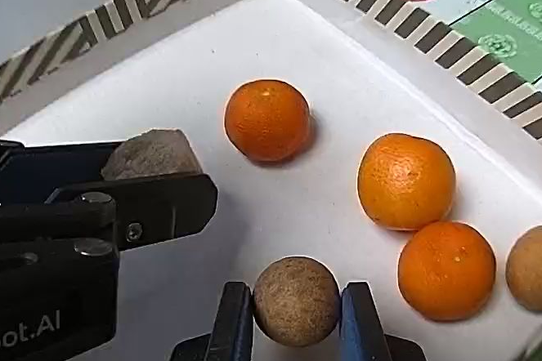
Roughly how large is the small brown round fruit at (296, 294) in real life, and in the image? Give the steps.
Actual size ≈ 2.2 cm
Opposite edges: (296, 256), (296, 346)
Apparent size = 346 - 256 = 90 px
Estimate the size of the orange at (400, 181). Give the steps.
Actual size ≈ 3.1 cm
Opposite edges: (358, 174), (454, 190)
Apparent size = sqrt((454 - 358)^2 + (190 - 174)^2) = 97 px
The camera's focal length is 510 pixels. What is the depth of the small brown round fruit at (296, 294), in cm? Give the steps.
Distance from the camera = focal length * actual size / apparent size = 510 * 2.2 / 90 = 12.5 cm
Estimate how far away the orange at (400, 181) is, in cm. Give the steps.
Distance from the camera = focal length * actual size / apparent size = 510 * 3.1 / 97 = 16.3 cm
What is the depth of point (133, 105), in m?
0.231
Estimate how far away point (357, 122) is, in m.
0.208
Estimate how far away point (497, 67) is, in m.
0.171
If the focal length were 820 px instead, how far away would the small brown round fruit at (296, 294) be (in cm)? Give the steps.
Distance from the camera = focal length * actual size / apparent size = 820 * 2.2 / 90 = 20.0 cm
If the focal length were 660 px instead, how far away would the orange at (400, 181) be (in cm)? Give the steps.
Distance from the camera = focal length * actual size / apparent size = 660 * 3.1 / 97 = 21.1 cm
